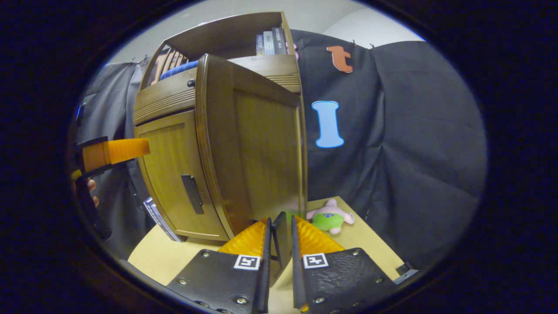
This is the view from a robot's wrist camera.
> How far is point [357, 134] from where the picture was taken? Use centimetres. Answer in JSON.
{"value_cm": 78.2}
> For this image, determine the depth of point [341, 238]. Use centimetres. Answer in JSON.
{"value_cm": 48.7}
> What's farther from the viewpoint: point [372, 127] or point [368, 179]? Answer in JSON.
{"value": "point [368, 179]"}
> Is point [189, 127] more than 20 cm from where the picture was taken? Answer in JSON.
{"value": true}
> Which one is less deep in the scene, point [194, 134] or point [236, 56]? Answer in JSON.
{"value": "point [194, 134]"}
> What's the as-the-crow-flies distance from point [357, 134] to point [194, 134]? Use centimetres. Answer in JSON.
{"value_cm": 86.9}
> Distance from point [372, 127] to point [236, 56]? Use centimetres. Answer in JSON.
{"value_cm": 92.7}
